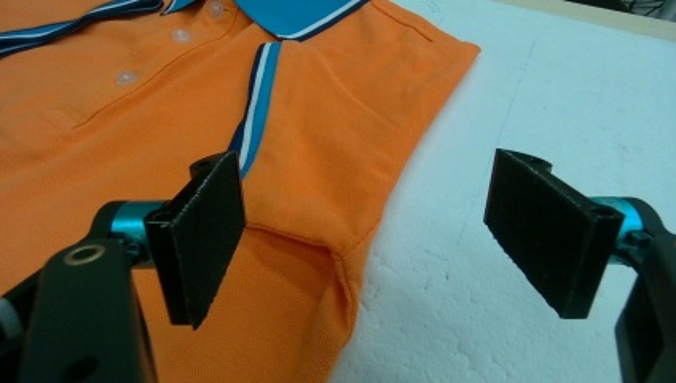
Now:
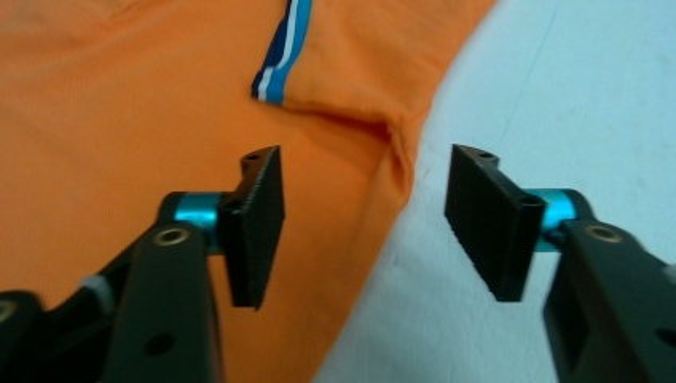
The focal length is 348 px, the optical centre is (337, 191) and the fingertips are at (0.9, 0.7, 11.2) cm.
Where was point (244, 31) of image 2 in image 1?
[204, 134]
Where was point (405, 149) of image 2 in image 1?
[348, 277]
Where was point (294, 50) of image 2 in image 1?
[247, 159]
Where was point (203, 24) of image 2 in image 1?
[164, 130]
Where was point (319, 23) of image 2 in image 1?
[275, 126]
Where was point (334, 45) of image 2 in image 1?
[288, 151]
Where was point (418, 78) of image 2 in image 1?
[368, 190]
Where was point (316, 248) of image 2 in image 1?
out of view
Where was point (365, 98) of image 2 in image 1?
[311, 219]
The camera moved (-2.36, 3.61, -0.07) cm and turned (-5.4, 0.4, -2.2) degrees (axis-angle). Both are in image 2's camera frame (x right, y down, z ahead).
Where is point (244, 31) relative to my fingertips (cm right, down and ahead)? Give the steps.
Match in image 1: (204, 134)
Lens distortion: small
Without the rotation = (204, 134) rotated by (5.4, -0.4, 2.2) degrees = (201, 94)
Disparity in y = 94 - 31 = 63 px
Pixels from centre = 94 - 191 = -97 px
Depth = (focal length × move down - pixels from centre × move ahead) / disparity = (348 × 3.61 - (-97) × (-0.07)) / 63 = (1256.28 - 6.79) / 63 = 1249.49 / 63 = 19.8 cm
Right of the camera = (x - centre x) × depth / focal length = (244 - 337) × 19.8 / 348 = -5.3 cm
Down from the camera = (y - centre y) × depth / focal length = (31 - 191) × 19.8 / 348 = -9.1 cm
Offset = (right, down, depth) - fingertips = (-5.3, -9.1, 19.8) - (0.9, 0.7, 11.2) = (-6.2, -9.8, 8.6) cm
Would closing now pinch that exact spot? no
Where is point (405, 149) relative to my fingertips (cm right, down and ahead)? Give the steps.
Match in image 1: (348, 277)
Lens distortion: small
Without the rotation = (348, 277) rotated by (5.4, -0.4, 2.2) degrees = (343, 243)
Disparity in y = 243 - 149 = 94 px
Pixels from centre = 243 - 191 = 52 px
Depth = (focal length × move down - pixels from centre × move ahead) / disparity = (348 × 3.61 - 52 × (-0.07)) / 94 = (1256.28 - (-3.64)) / 94 = 1259.92 / 94 = 13.4 cm
Right of the camera = (x - centre x) × depth / focal length = (405 - 337) × 13.4 / 348 = 2.6 cm
Down from the camera = (y - centre y) × depth / focal length = (149 - 191) × 13.4 / 348 = -1.6 cm
Offset = (right, down, depth) - fingertips = (2.6, -1.6, 13.4) - (0.9, 0.7, 11.2) = (1.7, -2.3, 2.2) cm
Would closing now pinch that exact spot? no
